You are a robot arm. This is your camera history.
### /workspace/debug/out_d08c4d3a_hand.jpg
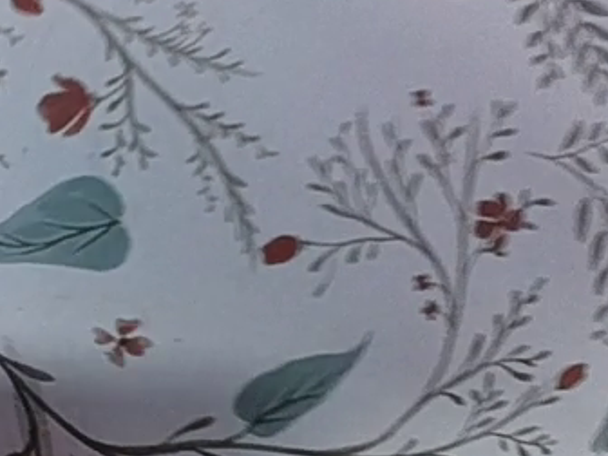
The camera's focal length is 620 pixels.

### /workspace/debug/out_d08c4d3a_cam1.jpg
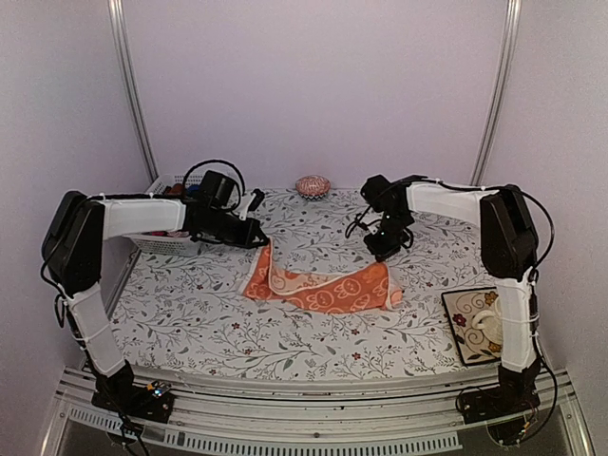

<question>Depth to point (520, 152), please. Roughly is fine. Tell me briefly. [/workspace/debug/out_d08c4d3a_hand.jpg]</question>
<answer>Estimated at 14cm.</answer>
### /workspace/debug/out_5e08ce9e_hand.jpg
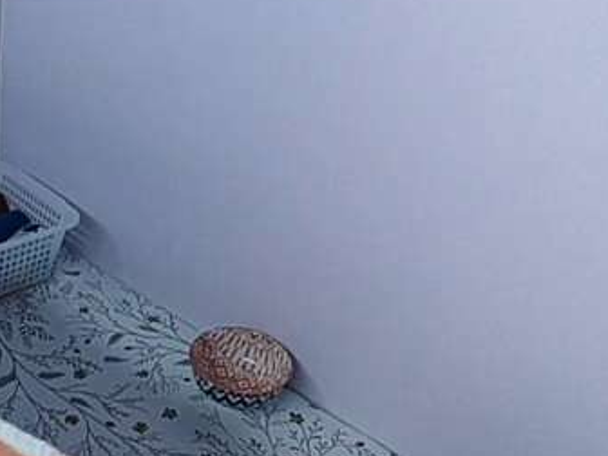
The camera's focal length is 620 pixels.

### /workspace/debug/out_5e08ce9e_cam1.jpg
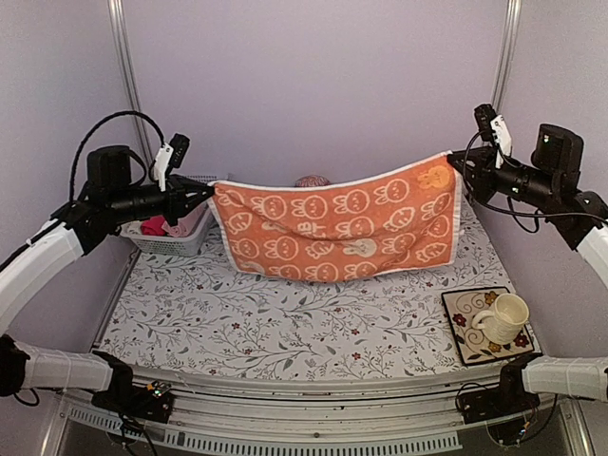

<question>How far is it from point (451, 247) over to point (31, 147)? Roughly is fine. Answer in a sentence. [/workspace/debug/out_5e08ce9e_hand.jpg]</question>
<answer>That's roughly 65cm.</answer>
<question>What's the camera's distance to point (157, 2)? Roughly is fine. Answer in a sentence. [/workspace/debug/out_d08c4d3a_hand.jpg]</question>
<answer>It's 12cm away.</answer>
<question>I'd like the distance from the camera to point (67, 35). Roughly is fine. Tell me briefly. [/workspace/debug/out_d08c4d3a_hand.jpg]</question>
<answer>Roughly 11cm.</answer>
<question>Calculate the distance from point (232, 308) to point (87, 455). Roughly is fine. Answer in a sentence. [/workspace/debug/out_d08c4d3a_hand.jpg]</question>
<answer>It's about 5cm.</answer>
